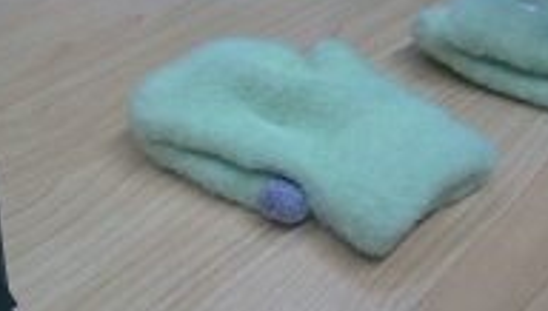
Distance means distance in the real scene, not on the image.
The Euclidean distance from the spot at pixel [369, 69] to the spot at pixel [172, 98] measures 7.3 cm.
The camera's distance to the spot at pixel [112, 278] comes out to 17.3 cm.
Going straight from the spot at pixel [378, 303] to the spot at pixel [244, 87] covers 8.8 cm.
